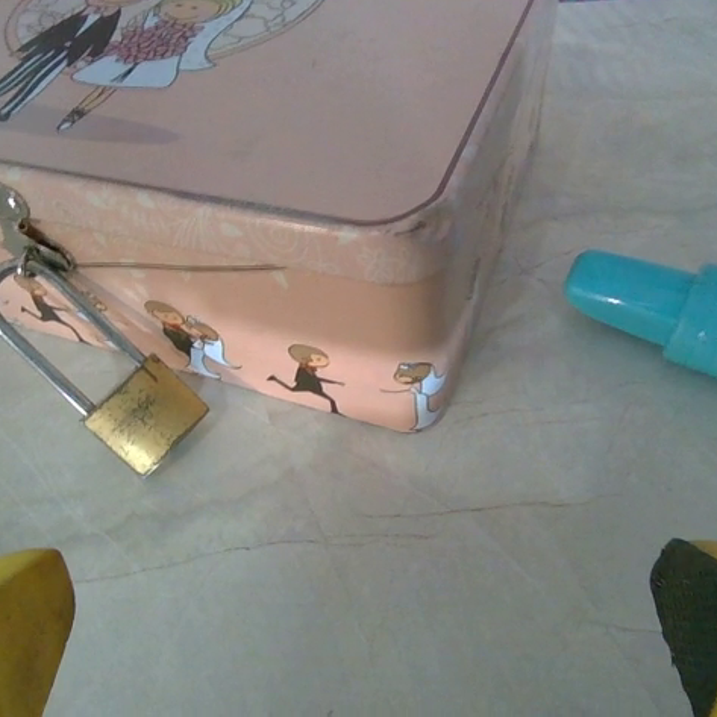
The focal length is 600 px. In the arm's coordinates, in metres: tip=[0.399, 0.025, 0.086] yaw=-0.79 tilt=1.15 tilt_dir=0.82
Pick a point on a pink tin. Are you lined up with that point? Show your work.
Pink tin: pixel (258, 126)
Going straight down, the gripper lands at: (391, 677)
Gap right in the picture ≈ -0.025 m
Gap up in the picture ≈ 0.107 m
Picture right, in the arm's axes = (cos(yaw), sin(yaw)) = (cos(-0.79), sin(-0.79)) = (0.704, -0.710)
Picture up, in the arm's axes = (-sin(yaw), cos(yaw)) = (0.710, 0.704)
Move = gap right * picture right + gap up * picture up = -0.025 * (0.704, -0.710) + 0.107 * (0.710, 0.704) = (0.058, 0.093) m
Target = tip + move = (0.399, 0.025) + (0.058, 0.093) = (0.457, 0.118) m
Length of the move = sqrt(0.058^2 + 0.093^2) = 0.110 m
Lined up (within 0.02 m)? 0.110 >= 0.02, so no
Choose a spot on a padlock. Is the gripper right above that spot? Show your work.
Padlock: pixel (147, 417)
Going straight down, the gripper lands at: (391, 677)
Gap right in the picture ≈ -0.072 m
Gap up in the picture ≈ 0.070 m
Picture right, in the arm's axes = (cos(yaw), sin(yaw)) = (cos(-0.79), sin(-0.79)) = (0.704, -0.710)
Picture up, in the arm's axes = (-sin(yaw), cos(yaw)) = (0.710, 0.704)
Move = gap right * picture right + gap up * picture up = -0.072 * (0.704, -0.710) + 0.070 * (0.710, 0.704) = (-0.001, 0.100) m
Target = tip + move = (0.399, 0.025) + (-0.001, 0.100) = (0.398, 0.125) m
Length of the move = sqrt((-0.001)^2 + 0.100^2) = 0.100 m
Lined up (within 0.02 m)? 0.100 >= 0.02, so no
